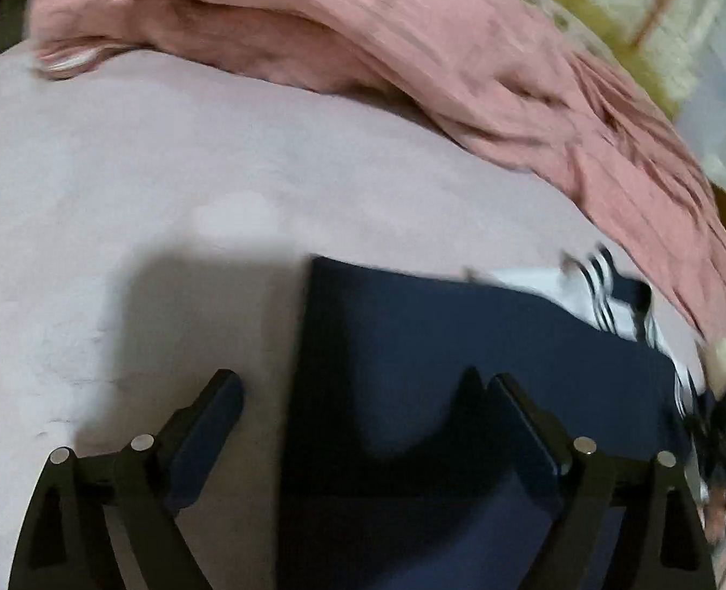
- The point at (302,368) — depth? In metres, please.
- about 0.122 meters
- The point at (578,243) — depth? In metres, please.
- about 0.316 meters
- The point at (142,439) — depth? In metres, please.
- about 0.067 meters
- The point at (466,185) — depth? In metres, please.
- about 0.264 meters
